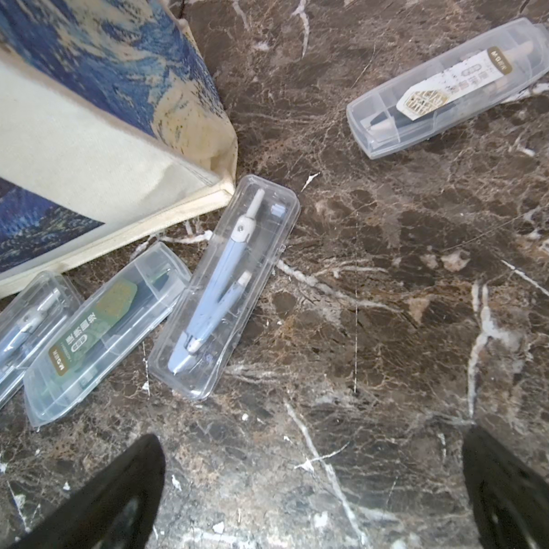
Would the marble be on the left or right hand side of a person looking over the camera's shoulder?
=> right
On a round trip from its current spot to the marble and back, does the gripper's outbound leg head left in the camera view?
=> no
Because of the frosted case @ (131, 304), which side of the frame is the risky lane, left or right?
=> left
